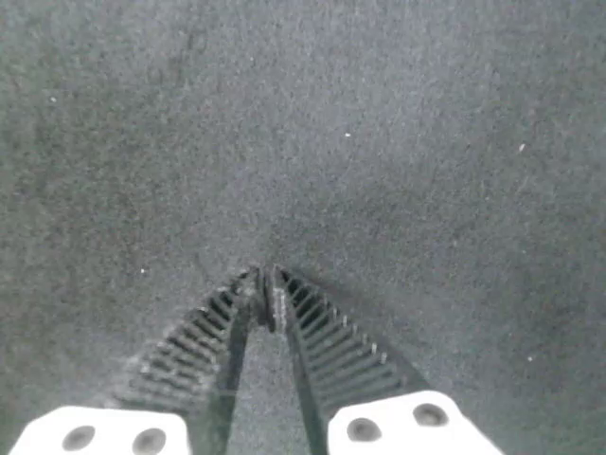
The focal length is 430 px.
Q: Tell me the distance from the camera to the surface at (416, 284).
A: approximately 12.8cm
Q: Is the surface at (178, 270) nearer than 30cm to the camera or not?
A: yes
Q: I need to know which of the surface at (114, 176) and the surface at (202, 390) is farther from the camera.
A: the surface at (114, 176)
Q: Depth to the surface at (29, 361), please.
A: approximately 13.2cm
Q: Find the real distance, not the image one, between the surface at (416, 284) and the surface at (202, 390).
A: approximately 7.2cm
